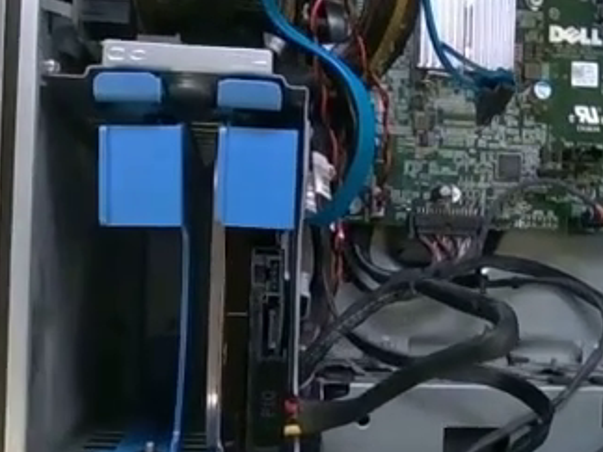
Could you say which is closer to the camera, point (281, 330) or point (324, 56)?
point (281, 330)

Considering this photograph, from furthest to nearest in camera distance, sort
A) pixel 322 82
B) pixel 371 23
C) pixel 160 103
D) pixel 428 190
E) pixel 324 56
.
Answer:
pixel 428 190 → pixel 371 23 → pixel 322 82 → pixel 324 56 → pixel 160 103

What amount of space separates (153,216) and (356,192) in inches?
3.08

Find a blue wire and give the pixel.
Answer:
(358,103)

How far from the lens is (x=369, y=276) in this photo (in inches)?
13.26

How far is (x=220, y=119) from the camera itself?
0.668 feet

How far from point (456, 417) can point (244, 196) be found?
0.118m

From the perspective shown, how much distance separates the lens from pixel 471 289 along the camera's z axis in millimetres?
343

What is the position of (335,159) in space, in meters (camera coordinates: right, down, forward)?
(0.013, -0.025, 0.279)

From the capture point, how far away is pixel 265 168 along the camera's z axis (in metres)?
0.195

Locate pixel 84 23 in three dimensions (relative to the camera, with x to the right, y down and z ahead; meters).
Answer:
(-0.061, -0.057, 0.212)

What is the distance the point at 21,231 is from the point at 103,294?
0.365ft

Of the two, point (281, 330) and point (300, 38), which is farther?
point (300, 38)

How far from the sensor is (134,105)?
19.3 cm

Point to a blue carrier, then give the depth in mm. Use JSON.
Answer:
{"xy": [257, 175], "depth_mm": 195}

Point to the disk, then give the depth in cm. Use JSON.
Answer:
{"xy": [265, 320], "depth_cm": 19.7}

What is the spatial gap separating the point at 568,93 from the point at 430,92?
66 millimetres

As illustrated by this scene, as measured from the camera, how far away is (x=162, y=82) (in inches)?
7.75

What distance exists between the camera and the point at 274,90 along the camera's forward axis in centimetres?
19.3

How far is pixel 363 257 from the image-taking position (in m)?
0.336
